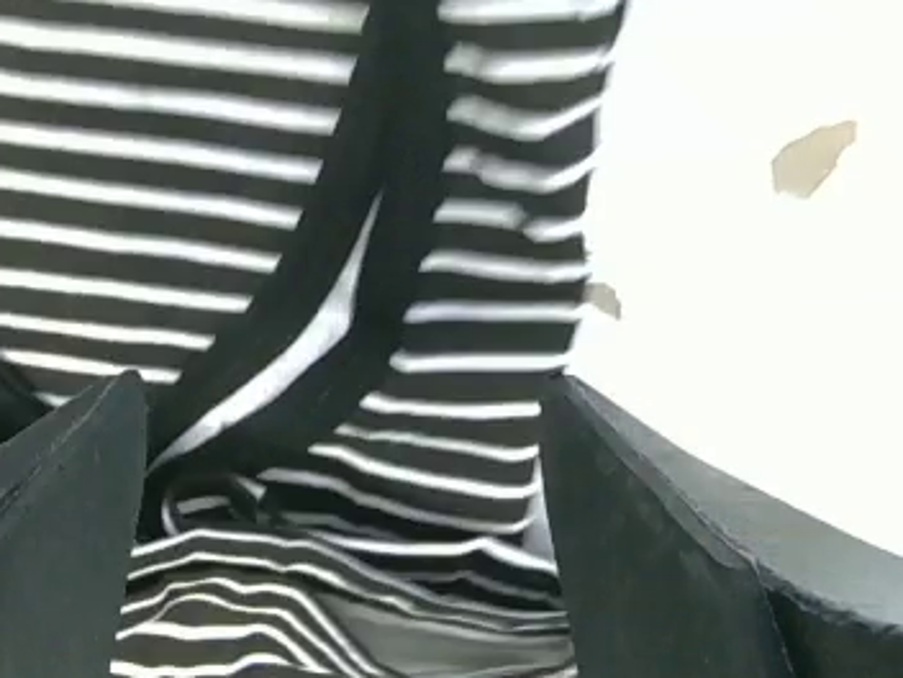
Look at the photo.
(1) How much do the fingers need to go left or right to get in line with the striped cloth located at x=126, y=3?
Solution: 3.8 centimetres to the left
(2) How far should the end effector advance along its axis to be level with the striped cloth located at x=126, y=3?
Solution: Approximately 7.0 centimetres
